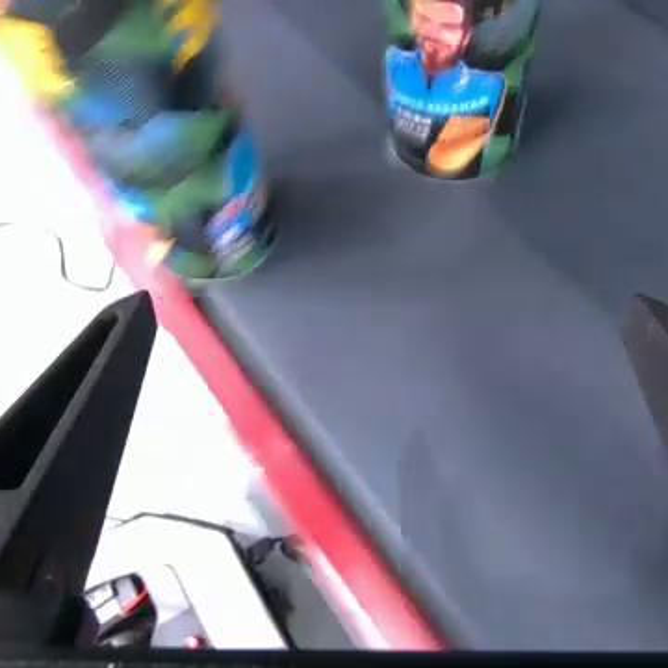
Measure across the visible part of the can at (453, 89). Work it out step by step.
True size ≈ 6.0 cm
Opposite edges: (385, 89), (526, 89)
Apparent size = 526 - 385 = 141 px
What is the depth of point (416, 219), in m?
0.295
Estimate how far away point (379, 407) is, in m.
0.255
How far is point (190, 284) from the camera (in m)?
0.293
